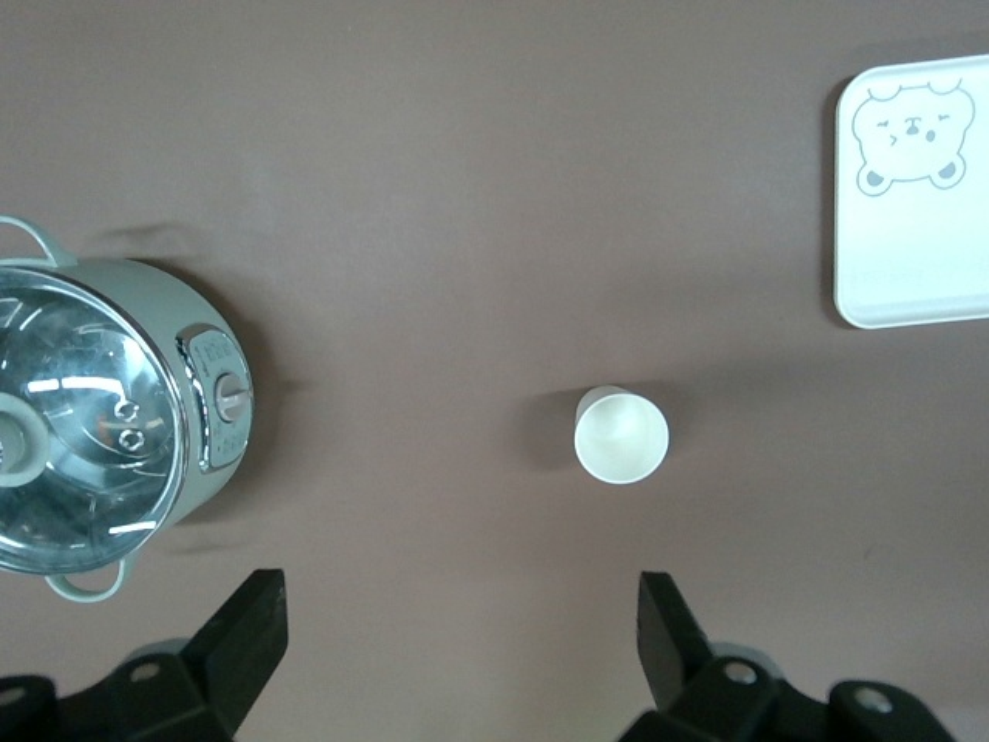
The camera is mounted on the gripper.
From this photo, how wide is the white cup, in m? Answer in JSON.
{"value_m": 0.077}

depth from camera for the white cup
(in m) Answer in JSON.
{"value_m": 0.516}

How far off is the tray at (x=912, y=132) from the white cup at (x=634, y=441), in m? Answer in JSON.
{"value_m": 0.361}

